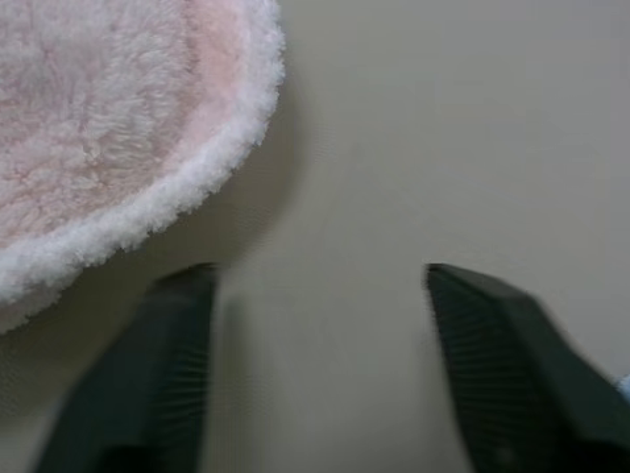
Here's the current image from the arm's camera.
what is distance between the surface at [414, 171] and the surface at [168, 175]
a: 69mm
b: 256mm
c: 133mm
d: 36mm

a

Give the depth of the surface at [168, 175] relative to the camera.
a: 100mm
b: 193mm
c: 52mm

a

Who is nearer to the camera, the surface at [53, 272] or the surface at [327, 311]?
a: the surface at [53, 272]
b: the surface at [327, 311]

a

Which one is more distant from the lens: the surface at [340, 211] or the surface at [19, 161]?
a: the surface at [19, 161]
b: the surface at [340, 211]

b

